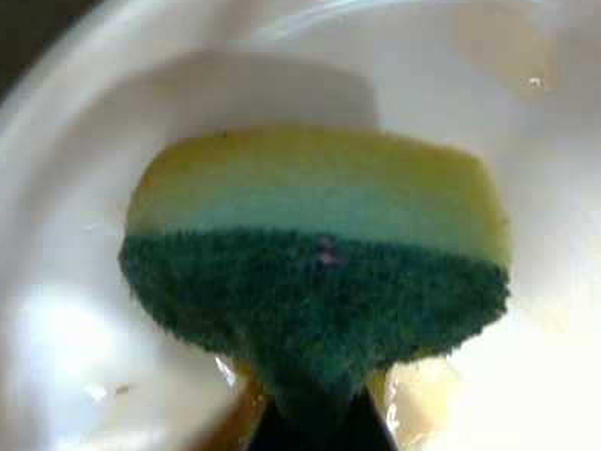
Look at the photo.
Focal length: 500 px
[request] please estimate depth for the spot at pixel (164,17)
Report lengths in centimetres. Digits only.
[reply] 8.2
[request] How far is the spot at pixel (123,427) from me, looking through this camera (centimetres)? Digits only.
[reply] 10.2
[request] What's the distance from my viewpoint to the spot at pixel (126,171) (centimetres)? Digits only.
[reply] 8.9
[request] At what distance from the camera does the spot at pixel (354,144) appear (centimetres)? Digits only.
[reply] 8.7
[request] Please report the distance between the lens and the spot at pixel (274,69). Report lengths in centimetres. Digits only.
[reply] 8.8
